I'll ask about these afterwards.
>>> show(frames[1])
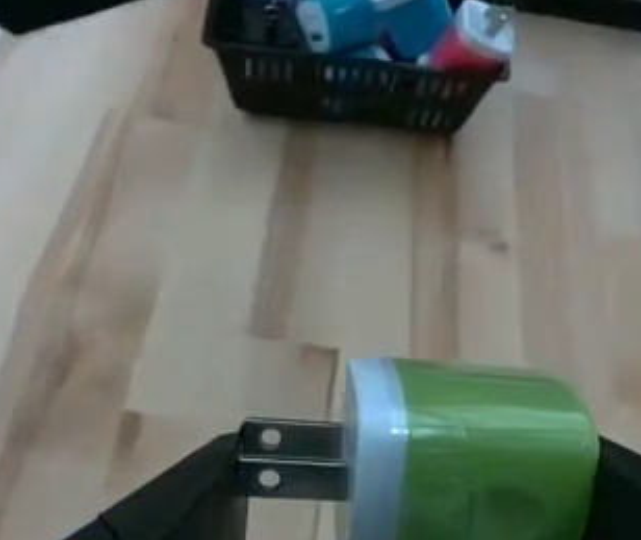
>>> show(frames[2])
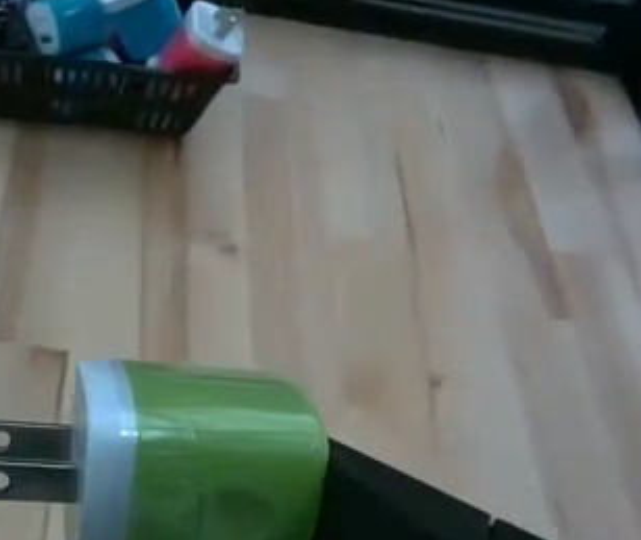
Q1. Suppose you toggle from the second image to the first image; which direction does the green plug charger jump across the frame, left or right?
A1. right

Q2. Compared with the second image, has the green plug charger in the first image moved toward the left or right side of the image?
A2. right

